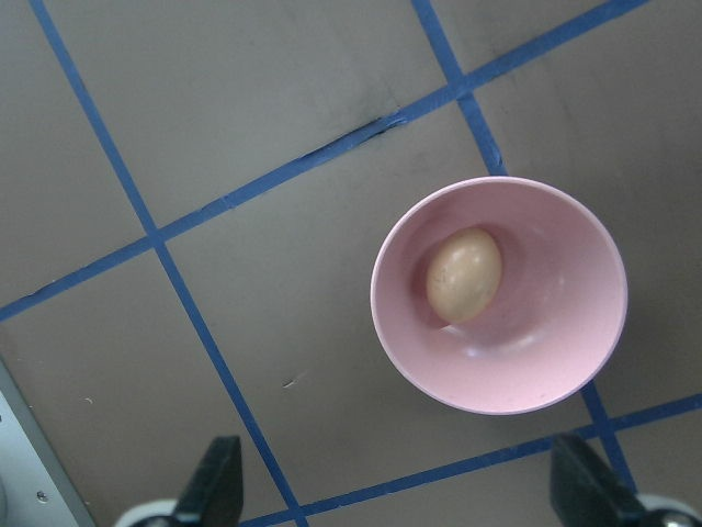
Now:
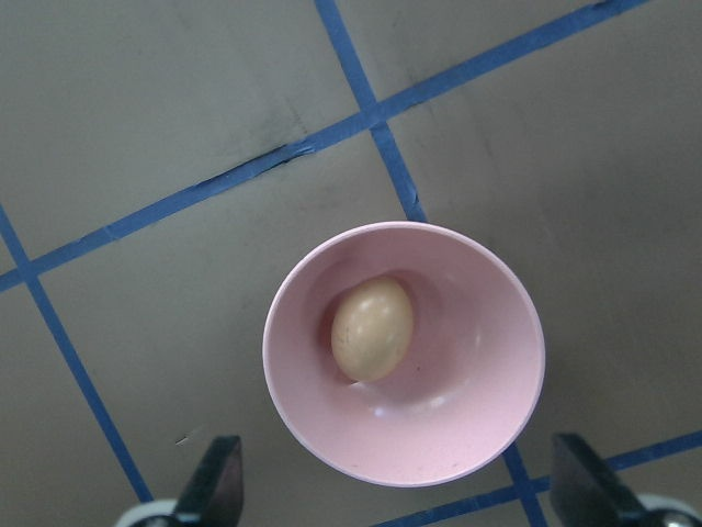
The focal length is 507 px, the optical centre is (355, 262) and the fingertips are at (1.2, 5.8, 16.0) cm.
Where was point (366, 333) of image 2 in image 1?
[459, 281]
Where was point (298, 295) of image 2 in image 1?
[399, 249]
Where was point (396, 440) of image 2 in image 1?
[487, 376]
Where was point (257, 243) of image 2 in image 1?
[355, 206]
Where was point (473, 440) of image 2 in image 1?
[557, 375]
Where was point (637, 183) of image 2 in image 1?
out of view
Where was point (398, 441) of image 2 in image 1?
[489, 377]
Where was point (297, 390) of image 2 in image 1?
[399, 332]
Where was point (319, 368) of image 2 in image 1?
[415, 314]
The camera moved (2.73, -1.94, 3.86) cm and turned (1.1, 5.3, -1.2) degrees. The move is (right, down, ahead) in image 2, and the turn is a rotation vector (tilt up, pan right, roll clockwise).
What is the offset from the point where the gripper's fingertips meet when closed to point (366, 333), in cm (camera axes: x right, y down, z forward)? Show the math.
In image 1: (459, 281)
Lens distortion: small
With the camera's turn undone = (459, 281) rotated by (-1.1, -5.3, 1.2) degrees = (410, 292)
Shift in x = 410 - 366 = 44 px
Pixels from centre = 410 - 355 = 55 px
Depth = (focal length · move right - pixels from centre · move ahead) / shift = (507 · 2.73 - 55 · 3.86) / 44 = (1384.11 - 212.3) / 44 = 1171.81 / 44 = 26.6 cm
Right of the camera = (x - centre x) · depth / focal length = (366 - 355) · 26.6 / 507 = 0.6 cm
Down from the camera = (y - centre y) · depth / focal length = (333 - 262) · 26.6 / 507 = 3.7 cm
Offset = (right, down, depth) - fingertips = (0.6, 3.7, 26.6) - (1.2, 5.8, 16.0) = (-0.6, -2.1, 10.6) cm
Between the fingers? no
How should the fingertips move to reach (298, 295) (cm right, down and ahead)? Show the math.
In image 1: (399, 249)
Lens distortion: small
With the camera's turn undone = (399, 249) rotated by (-1.1, -5.3, 1.2) degrees = (352, 259)
Shift in x = 352 - 298 = 54 px
Pixels from centre = 352 - 355 = -3 px
Depth = (focal length · move right - pixels from centre · move ahead) / shift = (507 · 2.73 - (-3) · 3.86) / 54 = (1384.11 - (-11.58)) / 54 = 1395.69 / 54 = 25.8 cm
Right of the camera = (x - centre x) · depth / focal length = (298 - 355) · 25.8 / 507 = -2.9 cm
Down from the camera = (y - centre y) · depth / focal length = (295 - 262) · 25.8 / 507 = 1.7 cm
Offset = (right, down, depth) - fingertips = (-2.9, 1.7, 25.8) - (1.2, 5.8, 16.0) = (-4.1, -4.1, 9.8) cm
Between the fingers? no
